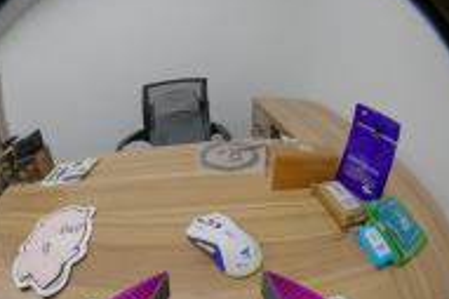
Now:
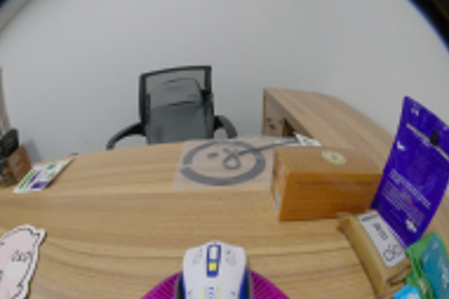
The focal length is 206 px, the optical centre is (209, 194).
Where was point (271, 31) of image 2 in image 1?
[259, 44]
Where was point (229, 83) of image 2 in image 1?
[221, 93]
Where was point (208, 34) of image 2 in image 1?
[202, 47]
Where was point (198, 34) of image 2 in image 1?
[193, 47]
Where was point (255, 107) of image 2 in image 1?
[244, 114]
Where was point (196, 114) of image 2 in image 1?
[195, 121]
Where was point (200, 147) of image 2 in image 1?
[210, 146]
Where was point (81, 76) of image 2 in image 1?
[82, 85]
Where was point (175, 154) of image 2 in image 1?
[192, 151]
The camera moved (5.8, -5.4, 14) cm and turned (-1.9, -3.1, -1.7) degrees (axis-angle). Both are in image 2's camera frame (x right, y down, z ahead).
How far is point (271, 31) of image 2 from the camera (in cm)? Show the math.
Same point in image 1: (259, 44)
Lens distortion: too large to triangulate
Depth ≈ 104.3 cm
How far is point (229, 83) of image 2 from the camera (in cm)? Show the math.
Same point in image 1: (221, 93)
Lens distortion: too large to triangulate
Depth ≈ 133.5 cm
